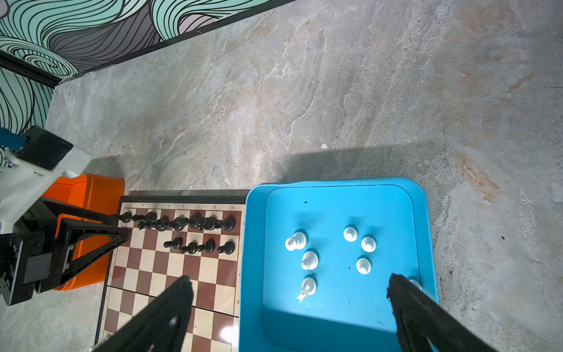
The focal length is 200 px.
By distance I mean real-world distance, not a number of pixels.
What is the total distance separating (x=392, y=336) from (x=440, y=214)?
5.14 inches

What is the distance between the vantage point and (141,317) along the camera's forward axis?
0.232ft

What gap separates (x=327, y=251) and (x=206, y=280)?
0.17 metres

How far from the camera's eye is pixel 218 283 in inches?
11.01

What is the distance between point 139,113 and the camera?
0.44m

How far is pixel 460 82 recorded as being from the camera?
22.5 cm

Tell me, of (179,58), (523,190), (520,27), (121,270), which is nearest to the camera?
(523,190)

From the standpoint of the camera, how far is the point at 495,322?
18.1 centimetres

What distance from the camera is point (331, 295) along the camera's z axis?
0.24 m

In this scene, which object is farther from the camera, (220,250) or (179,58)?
(179,58)

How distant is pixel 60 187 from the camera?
0.46m

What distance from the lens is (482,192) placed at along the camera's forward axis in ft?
0.66

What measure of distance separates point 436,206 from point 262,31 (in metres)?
0.37

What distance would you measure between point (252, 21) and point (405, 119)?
0.32 meters

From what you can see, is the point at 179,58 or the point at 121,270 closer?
the point at 121,270

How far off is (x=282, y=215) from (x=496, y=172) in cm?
24.1

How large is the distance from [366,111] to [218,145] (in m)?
0.24

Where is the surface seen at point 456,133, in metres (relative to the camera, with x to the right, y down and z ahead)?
(0.200, -0.045, 0.218)

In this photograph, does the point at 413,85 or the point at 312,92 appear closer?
the point at 413,85

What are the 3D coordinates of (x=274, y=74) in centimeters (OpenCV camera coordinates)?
(-1.1, -15.6, 32.7)

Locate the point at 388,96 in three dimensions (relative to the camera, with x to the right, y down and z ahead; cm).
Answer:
(14.0, -9.7, 25.3)

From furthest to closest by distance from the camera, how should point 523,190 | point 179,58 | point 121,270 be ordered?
point 179,58
point 121,270
point 523,190

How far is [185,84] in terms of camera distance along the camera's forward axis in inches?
15.89
